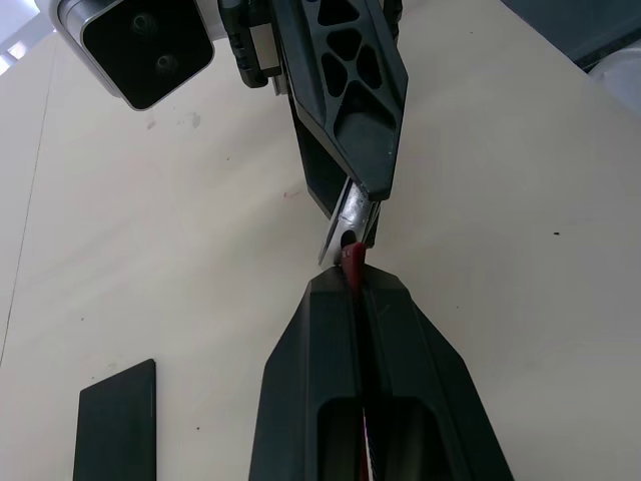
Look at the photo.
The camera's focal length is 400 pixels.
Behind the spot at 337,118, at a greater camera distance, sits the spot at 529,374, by 50 mm.
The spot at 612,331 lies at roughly 135 mm from the camera.
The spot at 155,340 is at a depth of 235 mm.
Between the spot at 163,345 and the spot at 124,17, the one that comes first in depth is the spot at 124,17.
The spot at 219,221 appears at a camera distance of 255 mm.
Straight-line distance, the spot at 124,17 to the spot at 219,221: 142 mm.
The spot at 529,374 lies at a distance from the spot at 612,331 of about 31 mm.
